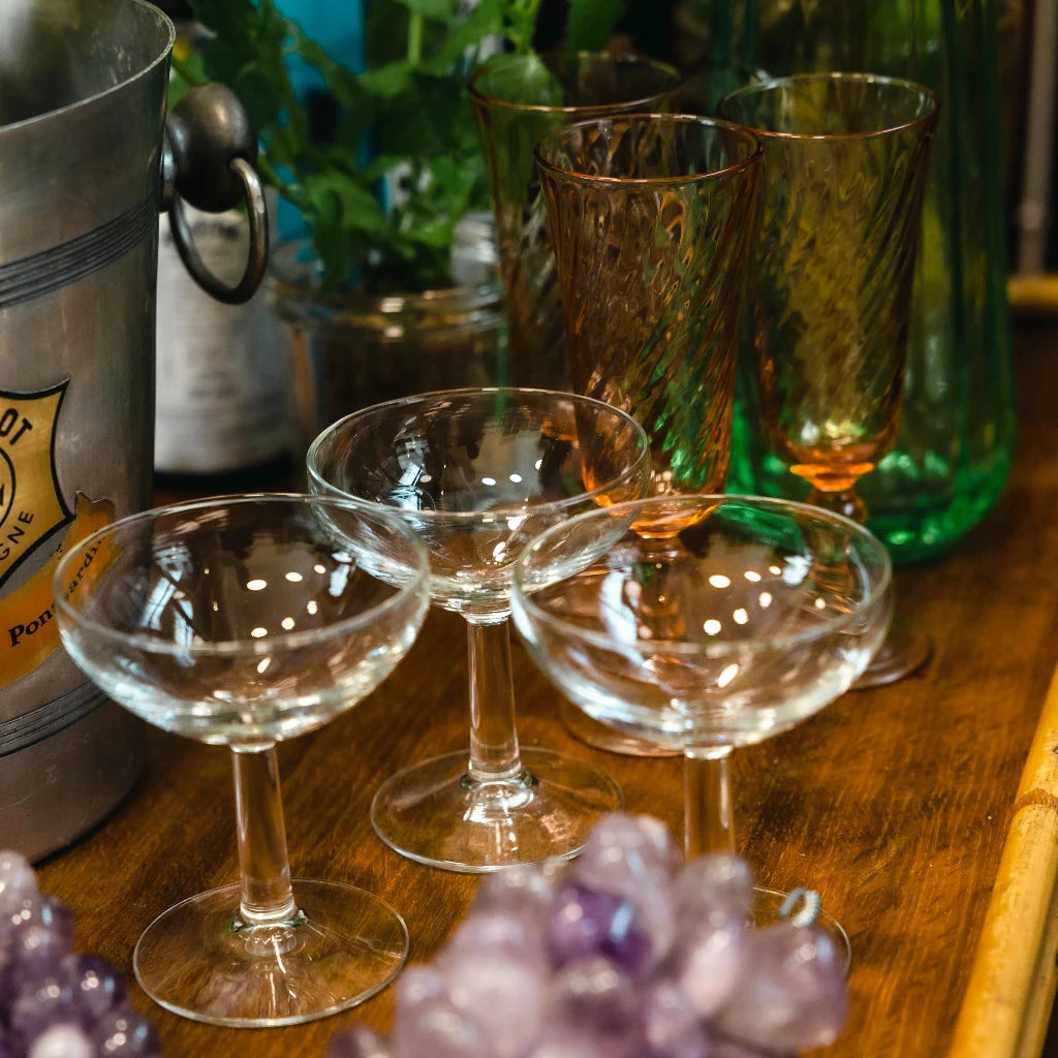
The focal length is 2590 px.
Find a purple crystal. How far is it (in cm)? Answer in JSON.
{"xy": [633, 872], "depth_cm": 51.3}
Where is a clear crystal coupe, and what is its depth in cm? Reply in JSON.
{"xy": [247, 690], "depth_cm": 56.5}
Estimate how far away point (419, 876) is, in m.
0.650
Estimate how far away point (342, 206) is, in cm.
76.7
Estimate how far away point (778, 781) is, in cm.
67.9
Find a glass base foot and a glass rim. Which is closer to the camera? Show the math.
Glass base foot: at (270, 957), depth ≈ 61.5 cm
Glass rim: at (682, 645), depth ≈ 55.1 cm
Compare the depths: 55.1 < 61.5
Closer: glass rim
